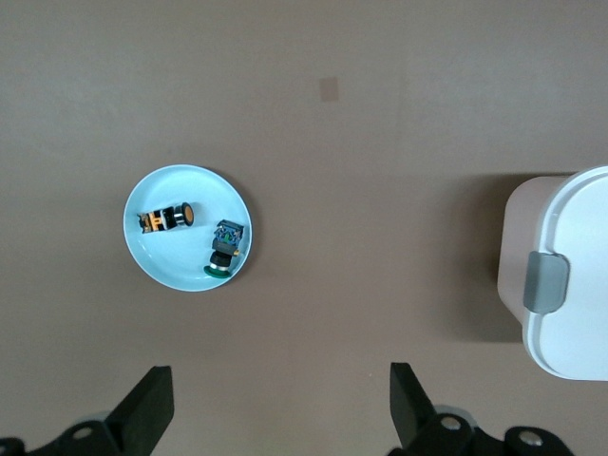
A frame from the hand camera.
The along-axis distance from the fingertips to the green-and-blue-topped switch located at (226, 249) works out to 35.2 centimetres.
To line the gripper up with the green-and-blue-topped switch located at (226, 249), it needs to move 10.3 centimetres to the left.
Centering the tool tip on the light blue plate located at (171, 266) calls for a sideways translation of 19.3 centimetres to the left.
The gripper is lined up with the orange switch located at (167, 218) once it moves 18.0 centimetres to the left and 5.2 centimetres up.
The forward distance from the fingertips along the gripper's pointing direction to the light blue plate located at (171, 266) is 38.4 centimetres.
From the end effector fingertips to the white lidded box located at (570, 275) it is 35.1 centimetres.
The orange switch located at (167, 218) sits 50.0 centimetres from the camera.
